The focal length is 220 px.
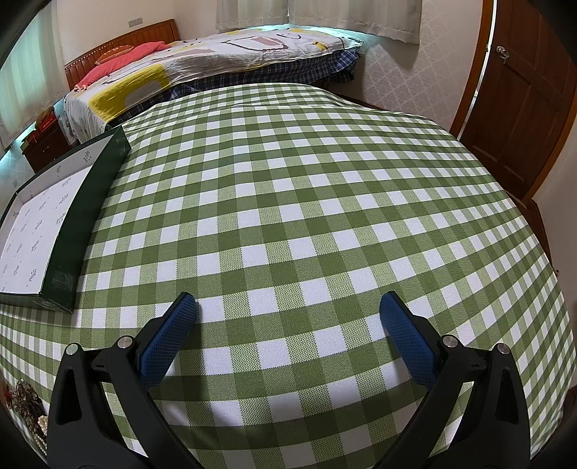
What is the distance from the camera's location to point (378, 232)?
14.2cm

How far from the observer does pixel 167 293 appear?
0.12 m

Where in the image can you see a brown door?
(523, 101)

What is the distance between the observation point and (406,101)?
44.45 inches

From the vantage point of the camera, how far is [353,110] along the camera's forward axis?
25.9cm

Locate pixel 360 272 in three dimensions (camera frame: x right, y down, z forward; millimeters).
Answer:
(42, 24, 125)

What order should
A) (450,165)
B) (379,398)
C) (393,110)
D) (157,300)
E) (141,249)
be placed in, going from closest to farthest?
(379,398) < (157,300) < (141,249) < (450,165) < (393,110)

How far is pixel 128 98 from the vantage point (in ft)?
1.17

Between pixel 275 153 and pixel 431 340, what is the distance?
0.18 meters

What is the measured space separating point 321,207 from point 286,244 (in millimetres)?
39

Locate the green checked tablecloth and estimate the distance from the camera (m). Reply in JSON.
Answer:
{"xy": [289, 202], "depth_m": 0.157}

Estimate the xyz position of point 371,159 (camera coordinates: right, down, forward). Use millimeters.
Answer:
(78, -69, 192)

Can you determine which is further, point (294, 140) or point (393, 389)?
point (294, 140)

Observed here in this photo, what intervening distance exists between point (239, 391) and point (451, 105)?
160.6 cm

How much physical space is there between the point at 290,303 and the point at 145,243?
110 millimetres

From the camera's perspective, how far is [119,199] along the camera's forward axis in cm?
16.4

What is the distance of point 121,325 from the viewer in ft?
0.33

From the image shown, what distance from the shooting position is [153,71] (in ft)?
1.21

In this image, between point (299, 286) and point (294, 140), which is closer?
point (299, 286)
